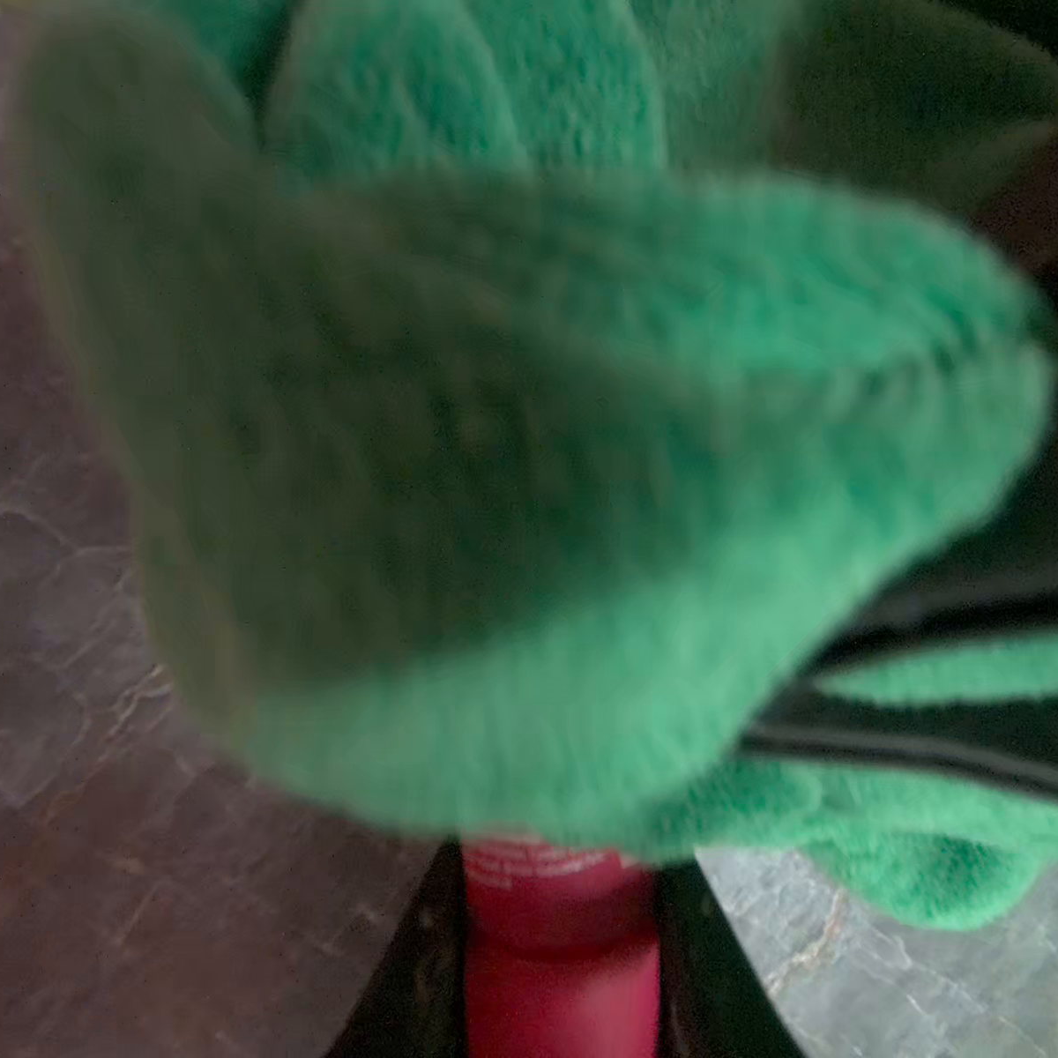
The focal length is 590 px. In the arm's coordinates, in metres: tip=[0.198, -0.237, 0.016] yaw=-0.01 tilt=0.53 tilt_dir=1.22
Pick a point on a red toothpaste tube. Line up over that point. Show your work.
Red toothpaste tube: pixel (558, 971)
Going straight down, the gripper lands at: (563, 860)
Offset right in the picture ≈ -0.005 m
Offset up in the picture ≈ -0.001 m
Picture right, in the arm's axes = (cos(yaw), sin(yaw)) = (cos(-0.01), sin(-0.01)) = (1.000, -0.010)
Picture up, in the arm's axes = (-sin(yaw), cos(yaw)) = (0.010, 1.000)
Move = offset right × picture right + offset up × picture up = -0.005 × (1.000, -0.010) + (-0.001) × (0.010, 1.000) = (-0.005, -0.001) m
Target = tip + move = (0.198, -0.237) + (-0.005, -0.001) = (0.193, -0.238) m
Distance to move = √((-0.005)² + (-0.001)²) = 0.005 m
Lined up already (within 0.02 m)? 0.005 < 0.02, so yes
